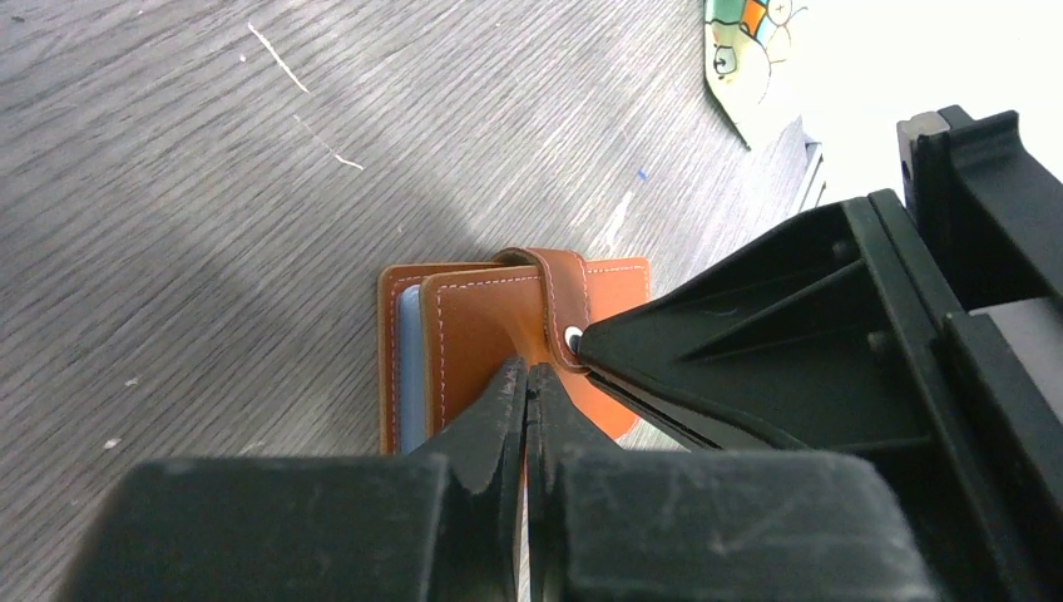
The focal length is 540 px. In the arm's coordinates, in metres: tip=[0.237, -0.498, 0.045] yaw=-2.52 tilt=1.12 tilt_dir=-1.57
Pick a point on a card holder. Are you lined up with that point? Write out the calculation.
Card holder: pixel (503, 306)
Going straight down, the gripper lands at: (522, 369)
Offset right in the picture: about -0.005 m
Offset up in the picture: about 0.017 m
Picture right, in the arm's axes = (cos(yaw), sin(yaw)) = (cos(-2.52), sin(-2.52)) = (-0.813, -0.582)
Picture up, in the arm's axes = (-sin(yaw), cos(yaw)) = (0.582, -0.813)
Move = offset right * picture right + offset up * picture up = -0.005 * (-0.813, -0.582) + 0.017 * (0.582, -0.813) = (0.014, -0.011) m
Target = tip + move = (0.237, -0.498) + (0.014, -0.011) = (0.251, -0.509) m
Length of the move = sqrt(0.014^2 + (-0.011)^2) = 0.018 m
Lined up (within 0.02 m)? 0.018 < 0.02, so yes
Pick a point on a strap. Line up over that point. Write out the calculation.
Strap: pixel (563, 266)
Going straight down, the gripper lands at: (522, 369)
Offset right in the picture: about 0.019 m
Offset up in the picture: about 0.028 m
Picture right, in the arm's axes = (cos(yaw), sin(yaw)) = (cos(-2.52), sin(-2.52)) = (-0.813, -0.582)
Picture up, in the arm's axes = (-sin(yaw), cos(yaw)) = (0.582, -0.813)
Move = offset right * picture right + offset up * picture up = 0.019 * (-0.813, -0.582) + 0.028 * (0.582, -0.813) = (0.001, -0.034) m
Target = tip + move = (0.237, -0.498) + (0.001, -0.034) = (0.238, -0.532) m
Length of the move = sqrt(0.001^2 + (-0.034)^2) = 0.034 m
Lined up to begin with (within 0.02 m)? 0.034 >= 0.02, so no
